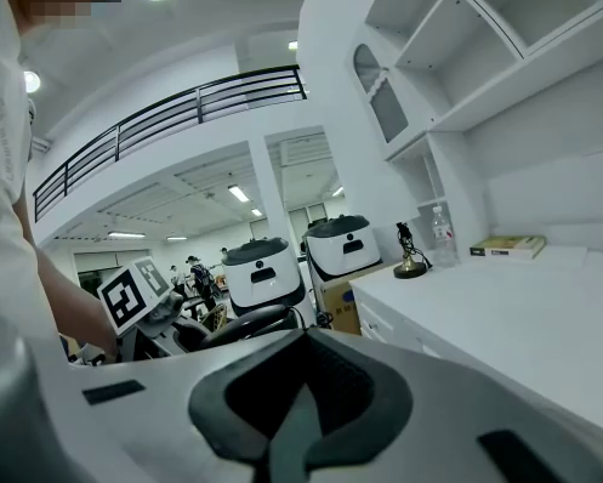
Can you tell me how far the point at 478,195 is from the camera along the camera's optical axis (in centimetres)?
53.5

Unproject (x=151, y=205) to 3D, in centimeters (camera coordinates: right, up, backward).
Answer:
(-322.0, 73.6, -328.1)

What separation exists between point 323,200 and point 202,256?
11.881 feet

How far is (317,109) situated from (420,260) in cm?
234.8

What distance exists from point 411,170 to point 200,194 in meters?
3.819

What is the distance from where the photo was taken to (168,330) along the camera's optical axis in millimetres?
199

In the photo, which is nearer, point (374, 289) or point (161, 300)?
point (161, 300)

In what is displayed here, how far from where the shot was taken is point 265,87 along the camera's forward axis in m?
2.218

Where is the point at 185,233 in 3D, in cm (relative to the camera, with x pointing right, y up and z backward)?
(-345.6, 21.4, -496.4)

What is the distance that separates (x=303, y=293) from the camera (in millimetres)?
1326

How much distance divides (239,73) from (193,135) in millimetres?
1326

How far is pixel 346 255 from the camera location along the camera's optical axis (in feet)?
4.282

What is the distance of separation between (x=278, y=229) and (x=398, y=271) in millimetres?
1632

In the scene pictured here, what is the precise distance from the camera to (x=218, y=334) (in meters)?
0.213

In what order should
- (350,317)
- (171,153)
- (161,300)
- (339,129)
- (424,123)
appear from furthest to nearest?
(171,153), (339,129), (350,317), (424,123), (161,300)

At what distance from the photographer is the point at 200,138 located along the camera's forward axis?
2042 millimetres

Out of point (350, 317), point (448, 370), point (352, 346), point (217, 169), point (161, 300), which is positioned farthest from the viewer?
point (217, 169)

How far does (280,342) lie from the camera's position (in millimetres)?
96

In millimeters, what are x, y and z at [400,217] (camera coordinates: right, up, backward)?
(351, 82, -593)

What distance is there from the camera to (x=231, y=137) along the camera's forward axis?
2.061 metres

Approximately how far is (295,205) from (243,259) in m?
3.574

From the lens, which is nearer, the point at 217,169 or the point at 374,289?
the point at 374,289

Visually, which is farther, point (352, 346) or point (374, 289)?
point (374, 289)
